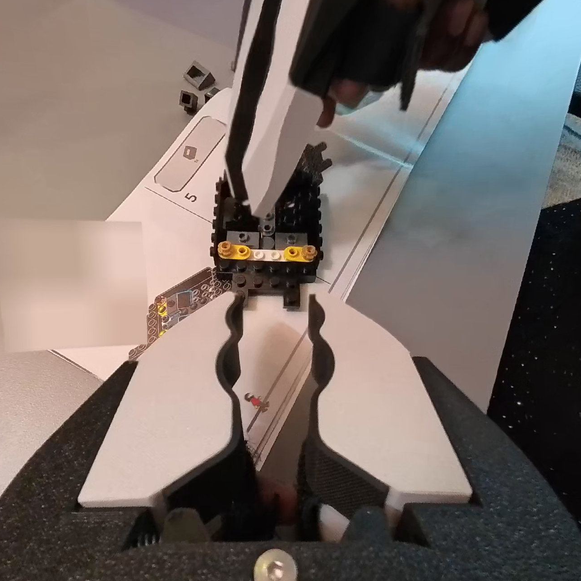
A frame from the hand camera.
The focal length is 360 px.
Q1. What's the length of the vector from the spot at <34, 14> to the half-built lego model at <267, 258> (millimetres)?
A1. about 269 mm

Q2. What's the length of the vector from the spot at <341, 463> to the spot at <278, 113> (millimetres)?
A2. about 117 mm

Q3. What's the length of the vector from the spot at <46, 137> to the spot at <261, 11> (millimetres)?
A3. about 147 mm

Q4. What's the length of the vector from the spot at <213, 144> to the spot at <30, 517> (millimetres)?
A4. about 208 mm

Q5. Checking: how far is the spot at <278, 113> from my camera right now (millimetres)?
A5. about 135 mm

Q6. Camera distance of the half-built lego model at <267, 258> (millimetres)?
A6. about 179 mm

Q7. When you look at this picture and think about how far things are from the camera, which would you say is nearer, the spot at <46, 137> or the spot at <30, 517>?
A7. the spot at <30, 517>

